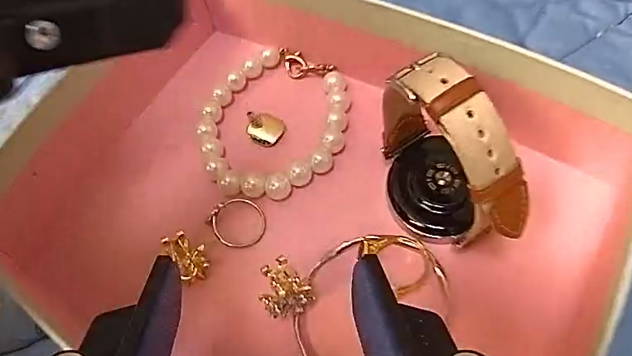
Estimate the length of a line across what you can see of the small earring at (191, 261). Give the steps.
Actual size ≈ 1.9 cm
Edge pixels: (173, 237), (204, 278)
Size in the image = √((204 − 173)² + (278 − 237)²) = 51 px
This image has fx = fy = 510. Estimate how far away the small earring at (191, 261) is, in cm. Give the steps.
Distance from the camera = focal length × actual size ÷ size in the image = 510 × 1.9 ÷ 51 = 19.0 cm
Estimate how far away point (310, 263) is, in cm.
17.5
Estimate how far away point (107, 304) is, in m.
0.182
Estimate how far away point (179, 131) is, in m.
0.220
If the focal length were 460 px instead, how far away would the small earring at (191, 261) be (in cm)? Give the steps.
Distance from the camera = focal length × actual size ÷ size in the image = 460 × 1.9 ÷ 51 = 17.1 cm
